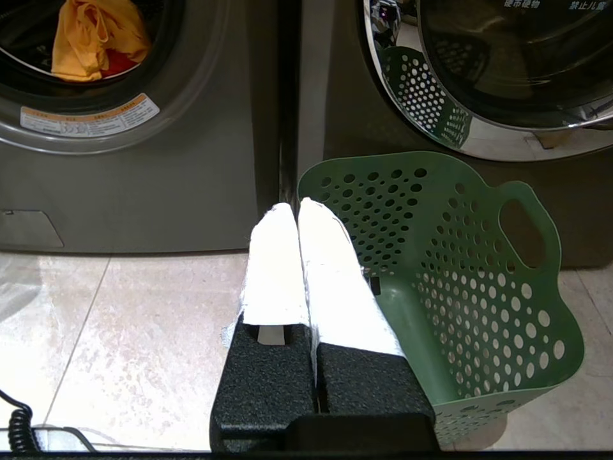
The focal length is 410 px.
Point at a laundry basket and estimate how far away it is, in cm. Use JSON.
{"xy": [465, 287], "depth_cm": 67.0}
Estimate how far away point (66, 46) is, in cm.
74.0
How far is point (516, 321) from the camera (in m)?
0.56
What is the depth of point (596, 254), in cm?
85.8
